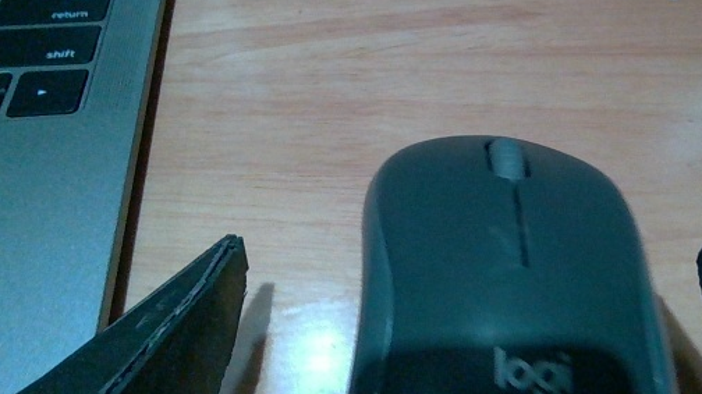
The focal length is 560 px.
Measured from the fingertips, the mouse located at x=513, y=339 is 2.2 cm away.
